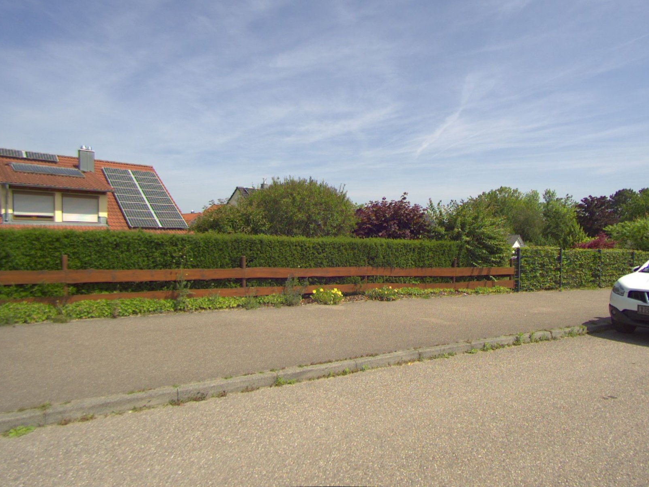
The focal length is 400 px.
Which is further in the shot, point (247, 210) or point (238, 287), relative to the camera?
point (247, 210)

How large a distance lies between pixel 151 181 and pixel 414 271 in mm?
19939

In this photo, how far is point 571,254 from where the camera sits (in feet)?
45.4

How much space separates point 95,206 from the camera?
19.8m

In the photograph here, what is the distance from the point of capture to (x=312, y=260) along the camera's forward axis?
8.73 meters

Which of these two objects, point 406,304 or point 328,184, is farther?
point 328,184

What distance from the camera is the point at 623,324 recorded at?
7.24 m

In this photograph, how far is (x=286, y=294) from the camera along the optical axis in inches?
323

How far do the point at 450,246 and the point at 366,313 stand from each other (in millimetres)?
4607

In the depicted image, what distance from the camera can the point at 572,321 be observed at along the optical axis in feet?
24.0

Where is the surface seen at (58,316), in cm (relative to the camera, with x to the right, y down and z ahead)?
(-405, 107, 621)

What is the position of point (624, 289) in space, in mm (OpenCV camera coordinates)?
(5270, 767, 6855)

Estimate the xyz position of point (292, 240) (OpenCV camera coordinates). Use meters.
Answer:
(-0.67, -0.07, 8.51)

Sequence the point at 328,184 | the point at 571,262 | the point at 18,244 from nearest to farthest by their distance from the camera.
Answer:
1. the point at 18,244
2. the point at 328,184
3. the point at 571,262

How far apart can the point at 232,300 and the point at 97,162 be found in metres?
21.3

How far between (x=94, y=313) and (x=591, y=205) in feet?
294

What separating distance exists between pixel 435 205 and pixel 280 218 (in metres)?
4.79

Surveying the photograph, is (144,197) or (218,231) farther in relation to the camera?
(144,197)

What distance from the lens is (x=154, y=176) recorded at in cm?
2544

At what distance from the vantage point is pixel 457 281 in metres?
11.0

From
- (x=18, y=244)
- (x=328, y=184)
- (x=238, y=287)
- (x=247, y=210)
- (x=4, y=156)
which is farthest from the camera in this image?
(x=4, y=156)

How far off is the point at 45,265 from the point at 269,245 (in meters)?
3.74

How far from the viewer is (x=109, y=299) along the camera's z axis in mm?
6666
